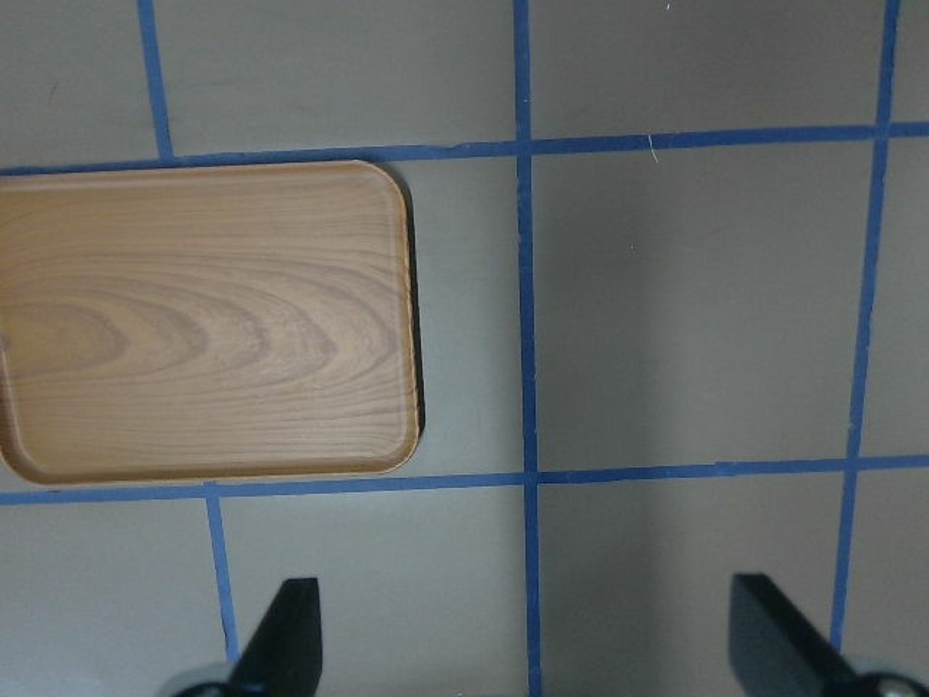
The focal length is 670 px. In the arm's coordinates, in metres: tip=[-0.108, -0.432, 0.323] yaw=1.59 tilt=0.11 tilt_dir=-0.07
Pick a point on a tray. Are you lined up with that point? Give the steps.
Tray: at (208, 320)
Where the gripper would land: (490, 333)
Error right in the image ≈ -0.200 m
Error up in the image ≈ 0.013 m
Image right, in the arm's axes = (cos(yaw), sin(yaw)) = (cos(1.59), sin(1.59)) = (-0.019, 1.000)
Image up, in the arm's axes = (-sin(yaw), cos(yaw)) = (-1.000, -0.019)
Move = error right · image right + error up · image up = -0.200 · (-0.019, 1.000) + 0.013 · (-1.000, -0.019) = (-0.009, -0.200) m
Target = tip + move = (-0.108, -0.432) + (-0.009, -0.200) = (-0.117, -0.632) m
Length of the move = √((-0.009)² + (-0.200)²) = 0.200 m
Lined up (within 0.02 m)? 0.200 ≥ 0.02, so no
